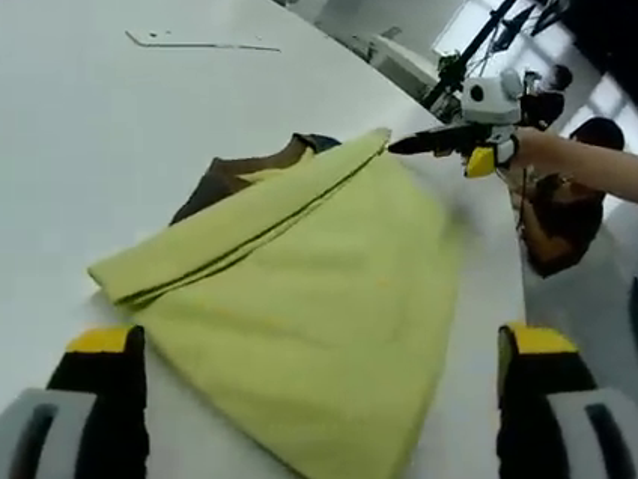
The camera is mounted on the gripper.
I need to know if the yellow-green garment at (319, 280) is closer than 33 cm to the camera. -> yes
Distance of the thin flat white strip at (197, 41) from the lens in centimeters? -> 35.0 cm
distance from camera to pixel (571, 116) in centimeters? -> 340.9 cm
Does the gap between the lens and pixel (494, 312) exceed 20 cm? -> yes
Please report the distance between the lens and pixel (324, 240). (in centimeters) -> 23.8 cm
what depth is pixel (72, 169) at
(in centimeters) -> 15.6 cm
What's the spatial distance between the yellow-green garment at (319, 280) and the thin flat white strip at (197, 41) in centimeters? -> 36.6 cm
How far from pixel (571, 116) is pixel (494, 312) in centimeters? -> 510.9 cm
